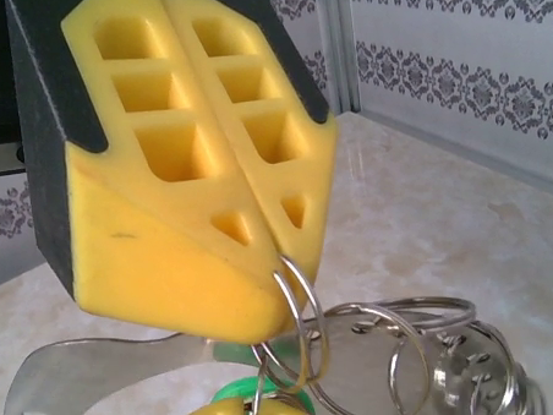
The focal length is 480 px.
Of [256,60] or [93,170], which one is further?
[256,60]

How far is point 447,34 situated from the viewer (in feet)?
2.188

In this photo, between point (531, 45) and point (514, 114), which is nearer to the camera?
point (531, 45)

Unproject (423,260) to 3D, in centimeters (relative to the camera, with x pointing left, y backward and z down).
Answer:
(-16.0, -53.3, 5.8)

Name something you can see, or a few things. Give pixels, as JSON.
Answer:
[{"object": "tiny key", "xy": [277, 396]}, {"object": "keyring", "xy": [393, 367]}]

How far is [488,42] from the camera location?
61.8 centimetres

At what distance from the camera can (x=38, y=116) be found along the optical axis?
0.075 m

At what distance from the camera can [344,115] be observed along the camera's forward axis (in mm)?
854

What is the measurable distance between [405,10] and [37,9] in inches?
28.15

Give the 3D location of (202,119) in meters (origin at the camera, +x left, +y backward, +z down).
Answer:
(0.012, -0.079, -0.014)

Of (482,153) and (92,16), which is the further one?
(482,153)

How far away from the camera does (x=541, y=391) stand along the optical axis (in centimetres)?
38.6

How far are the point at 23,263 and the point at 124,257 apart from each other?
74.8 cm

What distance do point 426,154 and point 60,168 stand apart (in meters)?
0.682

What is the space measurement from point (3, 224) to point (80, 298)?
2.308 ft

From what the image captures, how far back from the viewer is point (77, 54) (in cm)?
7.5

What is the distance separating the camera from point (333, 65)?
86.3cm

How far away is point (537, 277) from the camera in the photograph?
48.2cm
